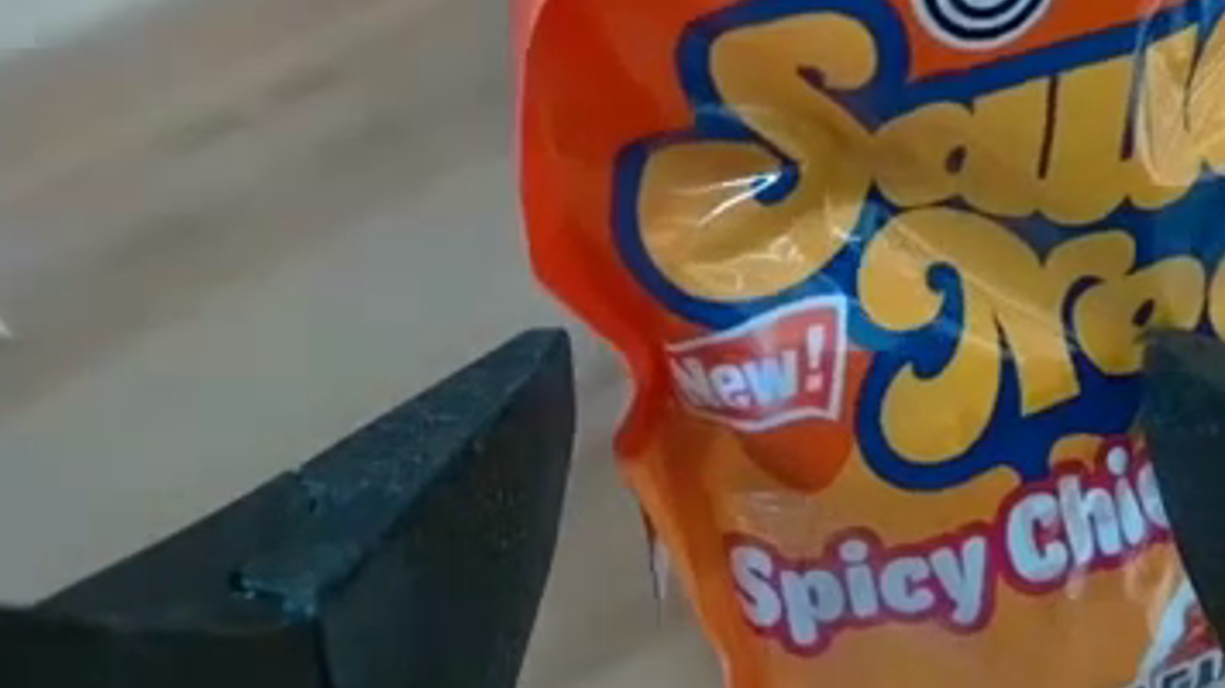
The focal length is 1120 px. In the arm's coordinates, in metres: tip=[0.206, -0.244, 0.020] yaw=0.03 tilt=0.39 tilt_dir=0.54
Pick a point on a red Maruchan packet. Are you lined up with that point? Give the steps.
Red Maruchan packet: at (1175, 18)
Where the gripper would land: (862, 377)
Gap right in the image ≈ 0.021 m
Gap up in the image ≈ 0.035 m
Image right, in the arm's axes = (cos(yaw), sin(yaw)) = (cos(0.03), sin(0.03)) = (1.000, 0.030)
Image up, in the arm's axes = (-sin(yaw), cos(yaw)) = (-0.030, 1.000)
Move = gap right × image right + gap up × image up = 0.021 × (1.000, 0.030) + 0.035 × (-0.030, 1.000) = (0.020, 0.036) m
Goal = tip + move = (0.206, -0.244) + (0.020, 0.036) = (0.226, -0.208) m
Length of the move = √(0.020² + 0.036²) = 0.041 m
Lined up (within 0.02 m)? 0.041 ≥ 0.02, so no
